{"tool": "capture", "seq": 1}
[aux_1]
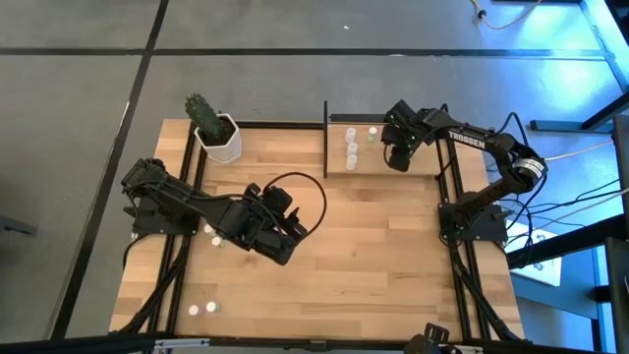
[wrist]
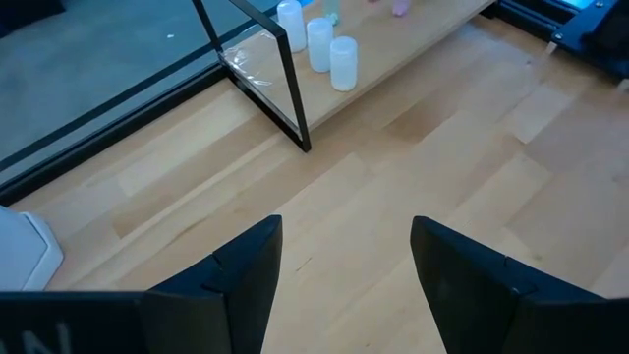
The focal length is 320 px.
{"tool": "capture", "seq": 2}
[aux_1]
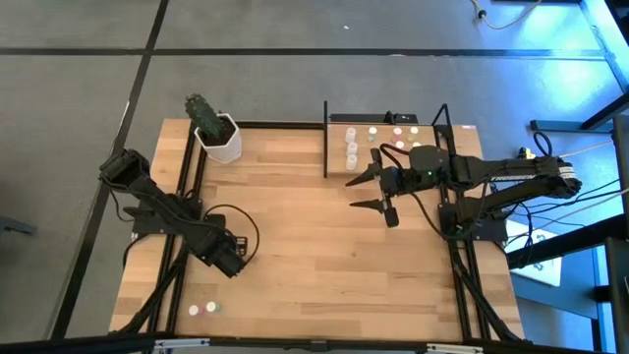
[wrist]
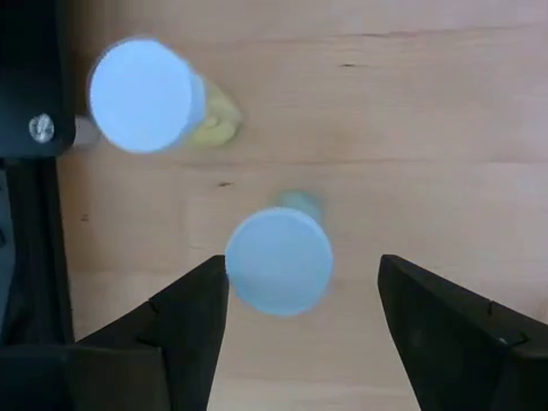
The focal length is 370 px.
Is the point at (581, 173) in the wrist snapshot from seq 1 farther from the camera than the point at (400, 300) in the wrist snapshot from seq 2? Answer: yes
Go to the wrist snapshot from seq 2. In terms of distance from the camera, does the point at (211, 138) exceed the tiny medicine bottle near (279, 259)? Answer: yes
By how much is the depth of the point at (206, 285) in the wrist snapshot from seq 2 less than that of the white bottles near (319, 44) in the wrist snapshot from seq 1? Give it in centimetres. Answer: 31.3 centimeters
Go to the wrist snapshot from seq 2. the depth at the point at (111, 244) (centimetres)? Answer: ~16.5 centimeters
